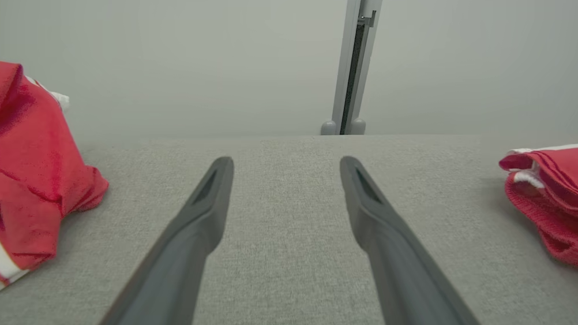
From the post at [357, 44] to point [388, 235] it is 67.6 centimeters.
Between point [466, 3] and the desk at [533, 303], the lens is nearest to the desk at [533, 303].
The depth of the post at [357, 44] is 65.8 centimeters.
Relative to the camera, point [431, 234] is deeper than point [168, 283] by 16.1 centimeters.
